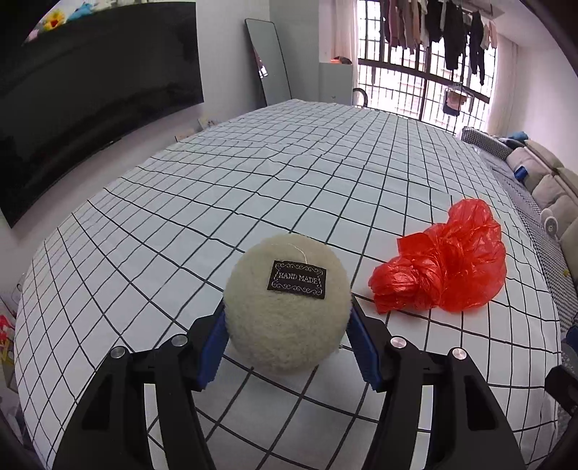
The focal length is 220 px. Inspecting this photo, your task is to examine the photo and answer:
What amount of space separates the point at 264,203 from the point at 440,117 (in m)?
3.90

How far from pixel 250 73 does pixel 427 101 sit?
2.88 metres

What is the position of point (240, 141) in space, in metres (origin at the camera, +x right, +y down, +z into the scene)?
(-0.110, -0.227, 0.455)

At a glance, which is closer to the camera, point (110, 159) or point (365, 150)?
point (365, 150)

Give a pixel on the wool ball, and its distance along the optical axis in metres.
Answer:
(287,307), 0.089 metres

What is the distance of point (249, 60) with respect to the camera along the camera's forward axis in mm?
1460

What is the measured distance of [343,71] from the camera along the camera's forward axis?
1597mm

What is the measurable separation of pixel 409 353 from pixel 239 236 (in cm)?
19.7

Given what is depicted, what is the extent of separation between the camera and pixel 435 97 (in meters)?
2.42

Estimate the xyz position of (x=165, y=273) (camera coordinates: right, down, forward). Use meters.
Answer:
(-0.123, 0.032, 0.196)

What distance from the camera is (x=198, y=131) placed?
4.503 feet

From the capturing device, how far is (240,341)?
0.292ft

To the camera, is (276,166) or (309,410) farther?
(276,166)

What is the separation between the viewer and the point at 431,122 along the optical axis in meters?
2.72

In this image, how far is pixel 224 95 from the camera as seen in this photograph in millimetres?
1431

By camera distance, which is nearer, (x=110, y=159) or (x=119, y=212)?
(x=119, y=212)

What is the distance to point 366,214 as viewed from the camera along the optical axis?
25.6cm

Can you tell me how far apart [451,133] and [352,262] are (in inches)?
150.79
